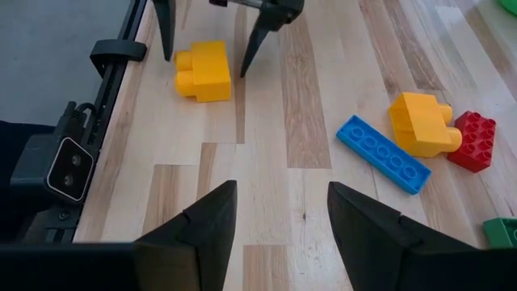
**As the wrist camera sees it, which direction, left or right, takes the gripper away from contact with the yellow block @ (420, 121)?**
left

**If the red block @ (472, 141) slid a bit rightward in the camera's view, would the room between it and the gripper become larger or smaller?**
larger

**If the red block @ (472, 141) is towed to the left on screen, is it being pulled toward the blue flat brick @ (384, 153)?**
yes

